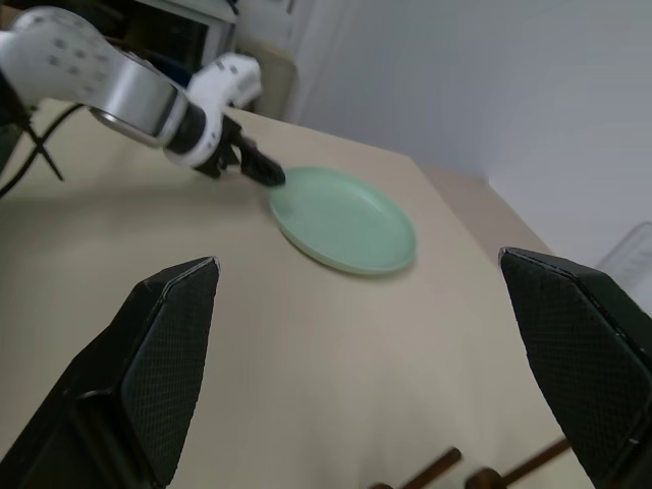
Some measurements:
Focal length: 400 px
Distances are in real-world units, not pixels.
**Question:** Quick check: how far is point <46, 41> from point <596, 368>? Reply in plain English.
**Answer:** The distance of point <46, 41> from point <596, 368> is about 33.3 centimeters.

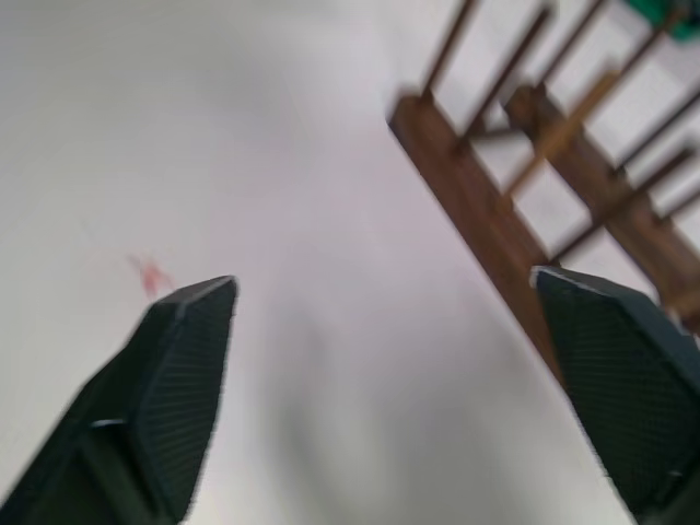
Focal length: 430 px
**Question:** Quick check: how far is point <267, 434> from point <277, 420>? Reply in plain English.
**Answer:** The distance of point <267, 434> from point <277, 420> is about 0.6 centimeters.

